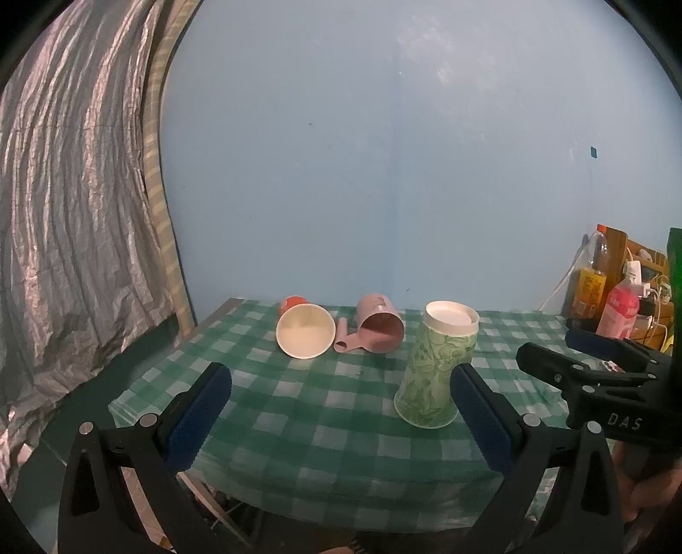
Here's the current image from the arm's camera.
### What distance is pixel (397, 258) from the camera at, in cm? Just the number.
53.6

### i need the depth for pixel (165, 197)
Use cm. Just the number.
49.0

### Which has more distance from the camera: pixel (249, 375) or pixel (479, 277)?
pixel (479, 277)

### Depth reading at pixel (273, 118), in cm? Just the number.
45.5

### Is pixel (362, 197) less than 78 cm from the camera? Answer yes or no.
yes

